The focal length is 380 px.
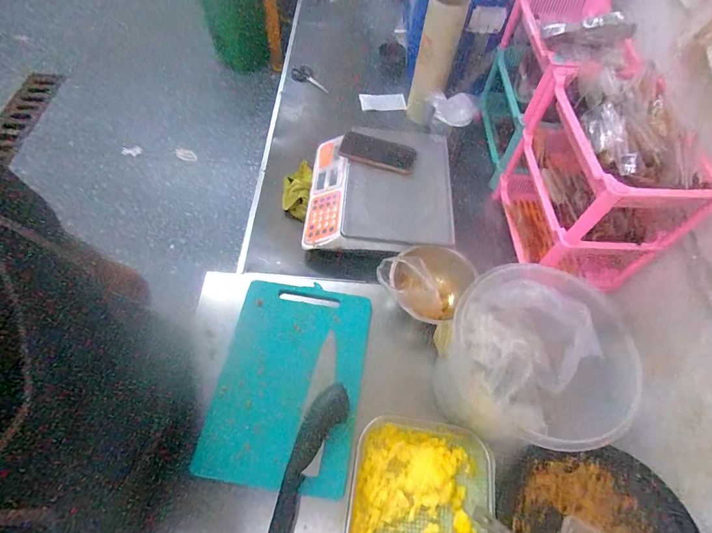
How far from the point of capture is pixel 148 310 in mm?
725

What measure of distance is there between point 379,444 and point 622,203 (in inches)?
21.43

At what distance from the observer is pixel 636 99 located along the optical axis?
0.651m

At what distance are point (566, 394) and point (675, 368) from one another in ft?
1.041

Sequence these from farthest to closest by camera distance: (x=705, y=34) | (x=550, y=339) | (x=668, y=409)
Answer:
(x=668, y=409), (x=705, y=34), (x=550, y=339)

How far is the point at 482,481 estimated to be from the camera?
0.616m

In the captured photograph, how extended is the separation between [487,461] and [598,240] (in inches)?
17.20

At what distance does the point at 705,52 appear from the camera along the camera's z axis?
2.061ft

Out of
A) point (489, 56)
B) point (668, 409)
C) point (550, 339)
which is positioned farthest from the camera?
point (489, 56)

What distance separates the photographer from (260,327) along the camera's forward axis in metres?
0.756

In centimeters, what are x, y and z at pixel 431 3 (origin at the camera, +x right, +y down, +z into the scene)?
(19.0, -66.0, 95.8)

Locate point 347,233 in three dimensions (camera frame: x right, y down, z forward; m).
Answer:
(-0.017, -0.070, 0.798)

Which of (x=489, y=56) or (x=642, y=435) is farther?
(x=489, y=56)

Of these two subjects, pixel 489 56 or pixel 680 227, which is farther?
pixel 489 56

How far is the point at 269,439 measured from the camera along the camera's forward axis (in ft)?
2.177

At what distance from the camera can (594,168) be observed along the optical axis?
58.4cm

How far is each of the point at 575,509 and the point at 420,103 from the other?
1.000m

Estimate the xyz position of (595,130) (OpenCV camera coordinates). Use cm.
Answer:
(40.5, -23.1, 64.8)

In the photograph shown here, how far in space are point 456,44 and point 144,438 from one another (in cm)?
113.6

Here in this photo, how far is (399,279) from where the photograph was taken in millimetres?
744

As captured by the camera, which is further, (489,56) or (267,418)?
(489,56)

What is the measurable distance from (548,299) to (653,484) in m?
0.352

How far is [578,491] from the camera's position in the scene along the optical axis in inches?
23.73
